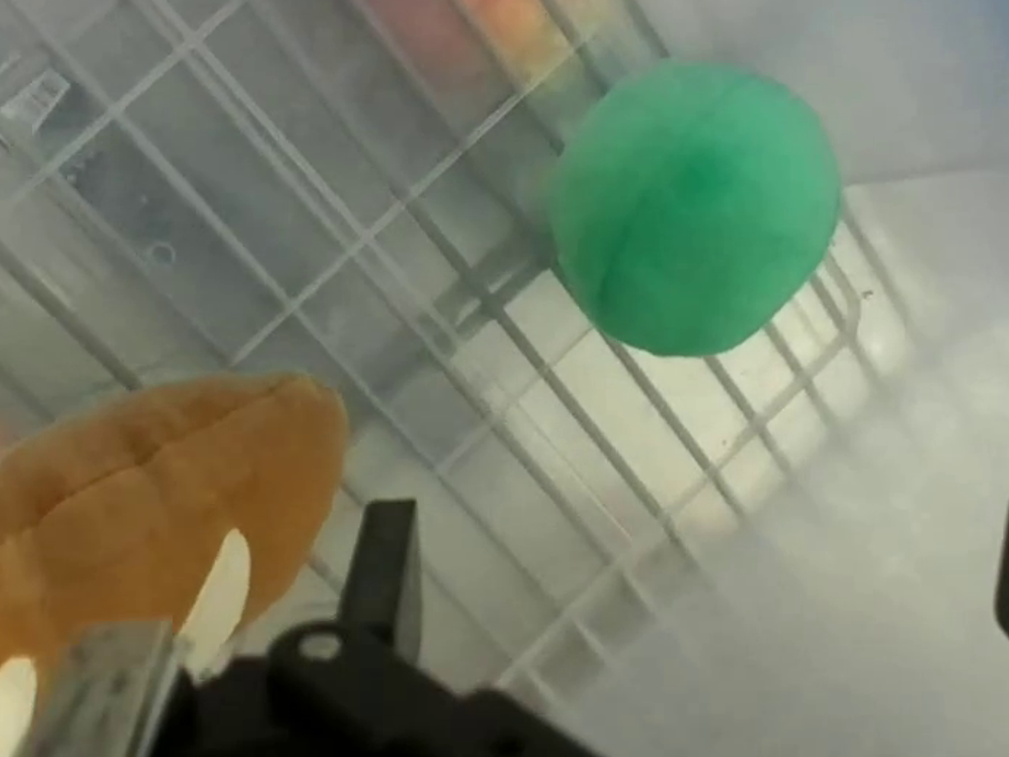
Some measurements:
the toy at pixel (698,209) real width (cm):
6.5
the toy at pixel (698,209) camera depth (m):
0.226
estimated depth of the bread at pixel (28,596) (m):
0.215
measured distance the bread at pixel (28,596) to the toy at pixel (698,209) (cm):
15.8
